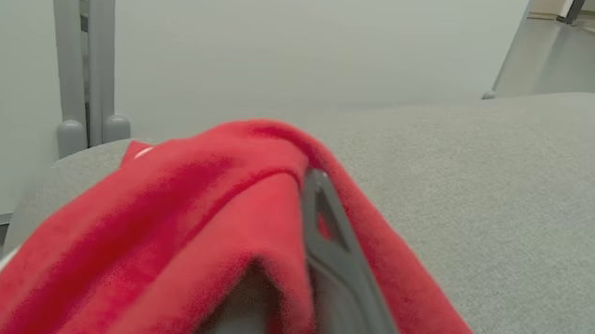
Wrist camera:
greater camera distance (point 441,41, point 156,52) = point 441,41
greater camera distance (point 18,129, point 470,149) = point 18,129
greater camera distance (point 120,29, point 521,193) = point 120,29
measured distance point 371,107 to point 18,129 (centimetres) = 70.1
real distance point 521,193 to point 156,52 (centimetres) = 55.6
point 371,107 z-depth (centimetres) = 105.2
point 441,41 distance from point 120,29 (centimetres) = 70.3
